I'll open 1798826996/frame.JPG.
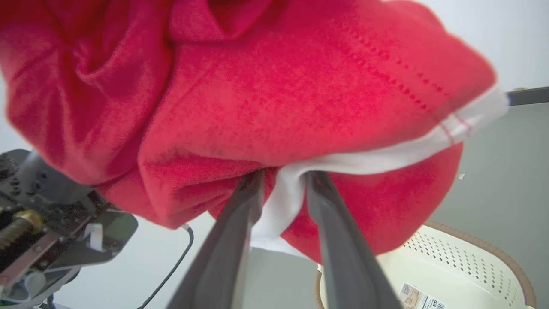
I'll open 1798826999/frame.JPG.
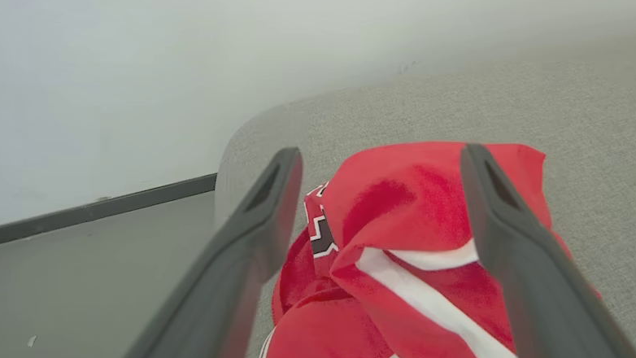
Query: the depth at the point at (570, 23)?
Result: The depth is 62.0 centimeters.
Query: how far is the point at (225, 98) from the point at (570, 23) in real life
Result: Roughly 59.9 centimeters.
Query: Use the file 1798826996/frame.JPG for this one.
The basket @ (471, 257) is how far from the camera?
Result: Roughly 31.9 centimeters from the viewpoint.
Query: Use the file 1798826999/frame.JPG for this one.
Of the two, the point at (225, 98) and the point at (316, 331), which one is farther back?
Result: I'd go with the point at (225, 98).
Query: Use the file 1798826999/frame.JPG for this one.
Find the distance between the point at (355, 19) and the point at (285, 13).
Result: Roughly 10.3 centimeters.
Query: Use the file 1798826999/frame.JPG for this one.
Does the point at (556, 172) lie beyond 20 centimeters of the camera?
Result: Yes.
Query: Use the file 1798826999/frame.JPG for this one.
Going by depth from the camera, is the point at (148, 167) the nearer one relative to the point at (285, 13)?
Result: No.
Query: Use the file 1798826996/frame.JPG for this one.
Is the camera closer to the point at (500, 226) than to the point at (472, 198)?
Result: Yes.
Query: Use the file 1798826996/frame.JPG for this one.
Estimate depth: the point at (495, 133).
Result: Its depth is about 53.7 centimeters.
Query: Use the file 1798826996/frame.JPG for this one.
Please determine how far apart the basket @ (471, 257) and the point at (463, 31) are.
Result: I'd say 45.8 centimeters.
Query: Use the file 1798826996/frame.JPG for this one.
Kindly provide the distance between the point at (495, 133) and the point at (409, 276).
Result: Roughly 44.0 centimeters in a straight line.
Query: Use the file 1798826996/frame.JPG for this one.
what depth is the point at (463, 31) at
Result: I'd estimate 44.3 centimeters.
